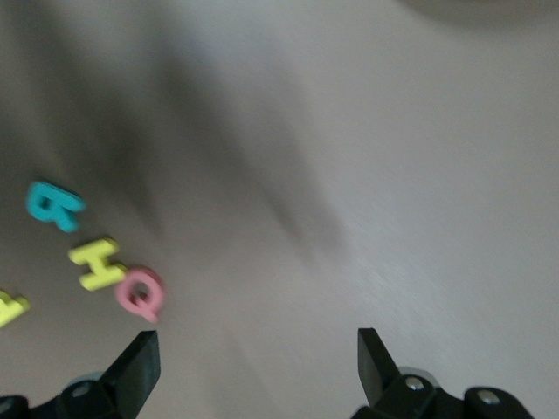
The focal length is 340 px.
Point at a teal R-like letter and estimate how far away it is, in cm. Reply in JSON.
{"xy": [51, 204], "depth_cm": 23.9}
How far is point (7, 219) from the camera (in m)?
0.25
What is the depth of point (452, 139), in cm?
22.7
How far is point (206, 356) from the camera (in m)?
0.25
